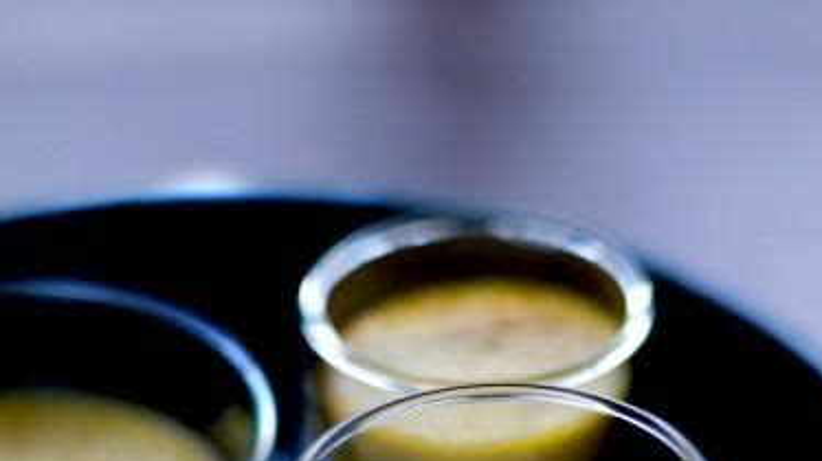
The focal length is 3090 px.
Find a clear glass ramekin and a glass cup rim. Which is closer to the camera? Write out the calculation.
Clear glass ramekin: pixel (467, 260), depth ≈ 62.8 cm
Glass cup rim: pixel (482, 394), depth ≈ 55.1 cm
Depths: 55.1 < 62.8
Answer: glass cup rim
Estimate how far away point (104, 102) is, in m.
0.798
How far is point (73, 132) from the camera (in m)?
0.782
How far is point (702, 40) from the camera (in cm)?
82.5
